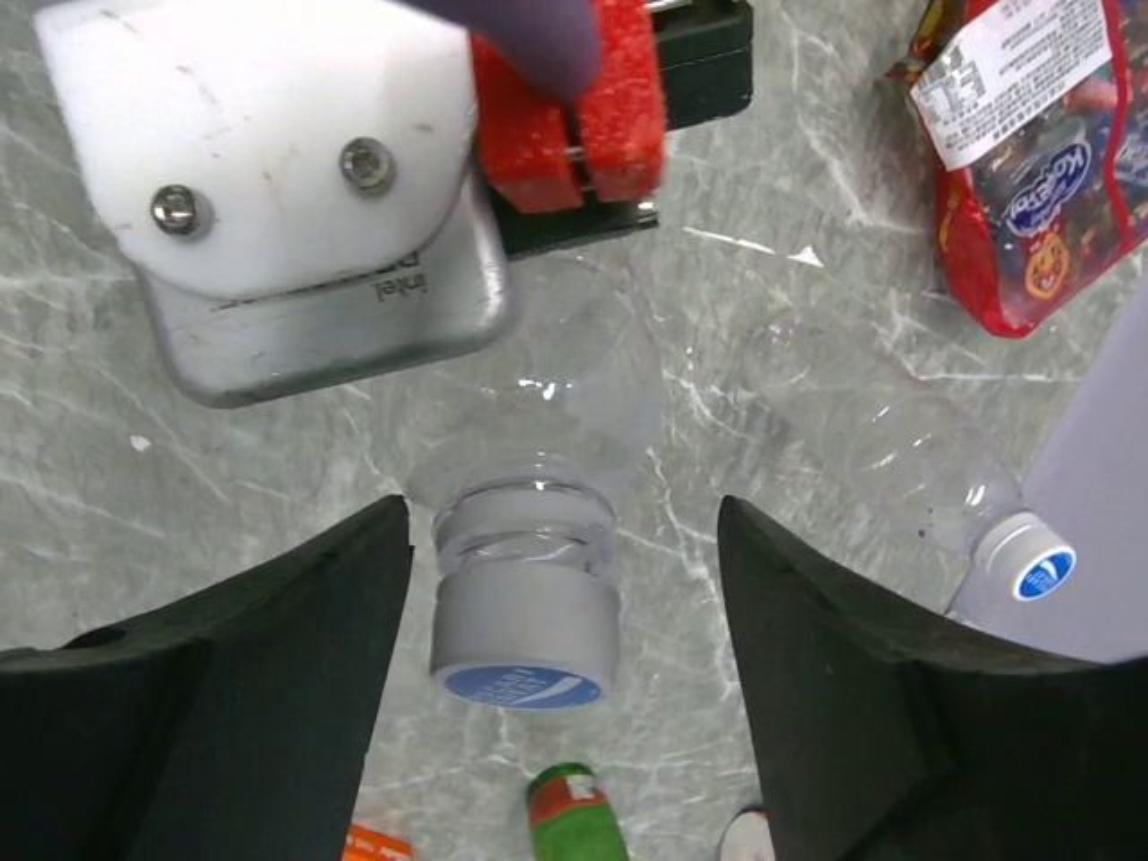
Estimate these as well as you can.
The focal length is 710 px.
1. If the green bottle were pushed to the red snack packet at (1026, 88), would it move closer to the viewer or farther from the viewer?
Closer
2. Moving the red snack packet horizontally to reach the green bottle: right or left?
Left
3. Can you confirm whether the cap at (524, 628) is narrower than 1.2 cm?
No
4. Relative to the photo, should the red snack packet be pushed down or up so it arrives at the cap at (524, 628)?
Down
